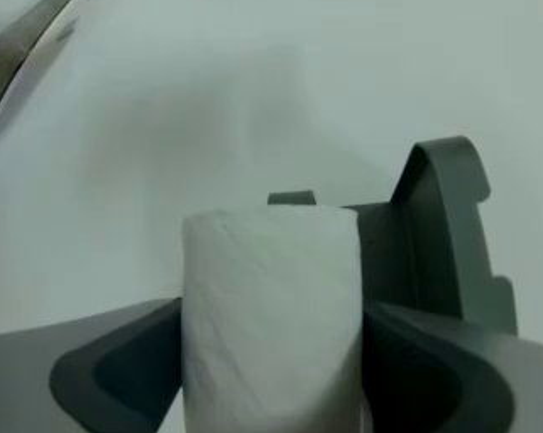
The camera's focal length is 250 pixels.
Q: Find the distance between point column 391, row 21 and the camera.
(A) 23.9 cm
(B) 74.7 cm
(C) 42.3 cm
(D) 13.5 cm
A: A
Q: From the camera, how far is point column 307, row 175?
(A) 5.1 cm
(B) 10.4 cm
(C) 21.4 cm
A: C
Q: Can you estimate how far point column 307, row 175 is from point column 279, row 263?
(A) 28.4 cm
(B) 15.0 cm
A: B
